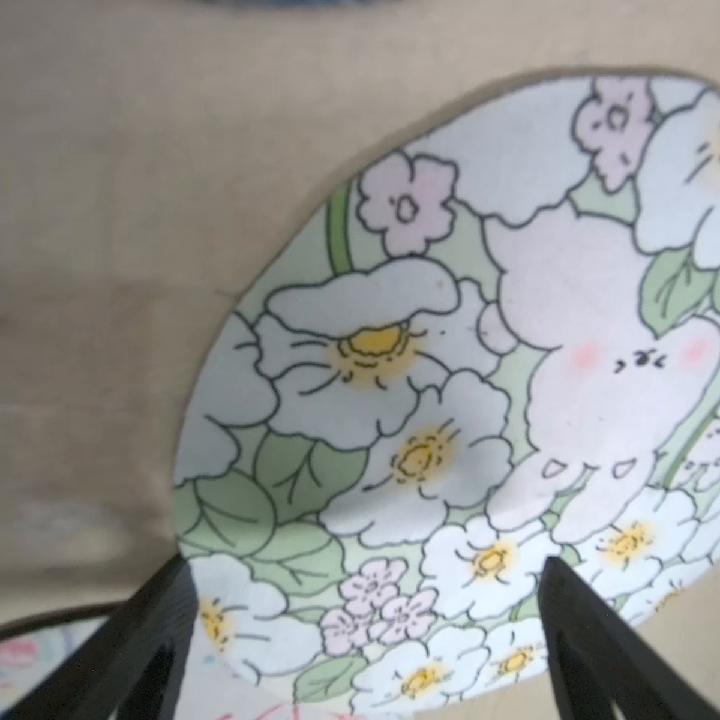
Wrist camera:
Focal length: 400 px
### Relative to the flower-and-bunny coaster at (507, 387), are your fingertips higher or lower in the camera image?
lower

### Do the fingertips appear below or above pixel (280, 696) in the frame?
above

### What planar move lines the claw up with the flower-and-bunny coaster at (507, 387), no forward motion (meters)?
right by 0.027 and up by 0.042

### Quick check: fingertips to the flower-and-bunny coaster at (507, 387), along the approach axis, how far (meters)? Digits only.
0.012

